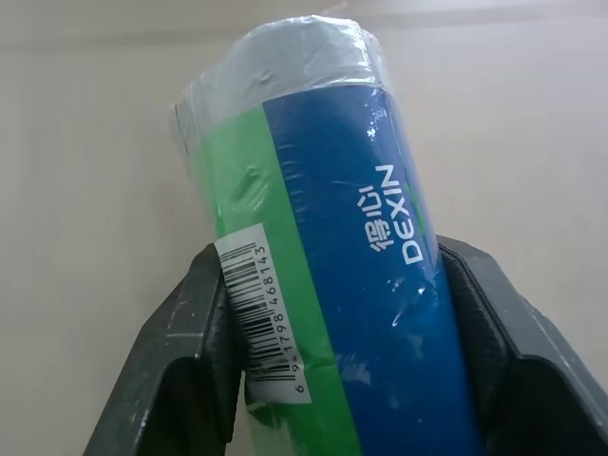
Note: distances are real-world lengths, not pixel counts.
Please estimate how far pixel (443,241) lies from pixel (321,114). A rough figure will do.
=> 39 mm
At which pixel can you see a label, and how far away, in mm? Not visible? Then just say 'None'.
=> (381,313), 64 mm
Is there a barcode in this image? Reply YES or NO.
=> YES
